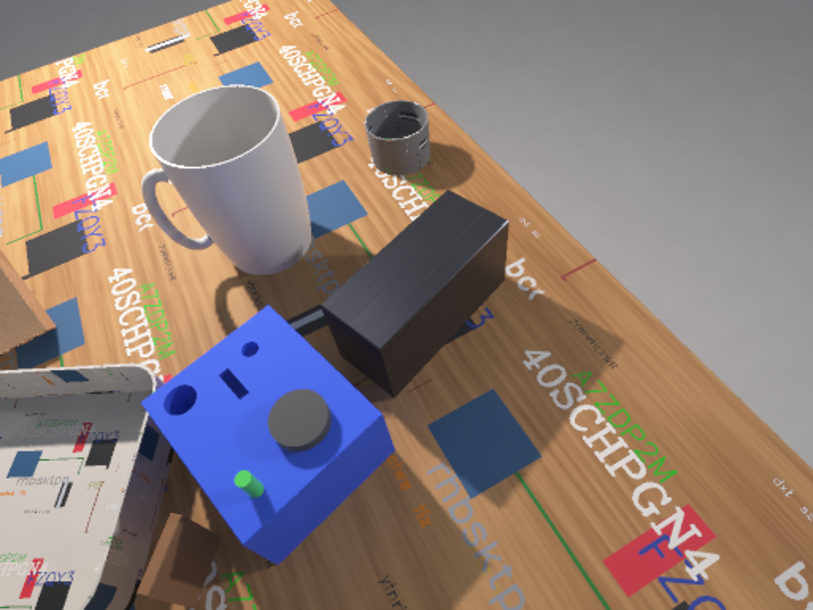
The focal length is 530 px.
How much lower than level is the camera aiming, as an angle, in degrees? 55
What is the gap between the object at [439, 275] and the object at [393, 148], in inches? 4.4
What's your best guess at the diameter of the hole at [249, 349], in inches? 0.5
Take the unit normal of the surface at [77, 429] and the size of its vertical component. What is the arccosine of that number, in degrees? 0
